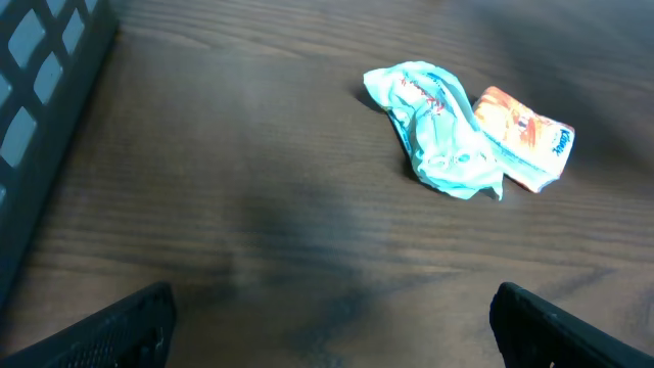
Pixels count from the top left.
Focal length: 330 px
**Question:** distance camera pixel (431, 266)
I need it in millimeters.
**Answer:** 202 millimeters

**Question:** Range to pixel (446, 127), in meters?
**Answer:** 0.208 meters

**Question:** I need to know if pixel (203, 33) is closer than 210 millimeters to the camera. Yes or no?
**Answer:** no

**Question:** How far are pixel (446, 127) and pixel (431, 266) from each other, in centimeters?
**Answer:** 8.7 centimeters

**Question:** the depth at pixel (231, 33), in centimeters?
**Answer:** 27.0 centimeters

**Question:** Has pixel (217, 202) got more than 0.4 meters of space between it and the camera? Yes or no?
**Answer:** no

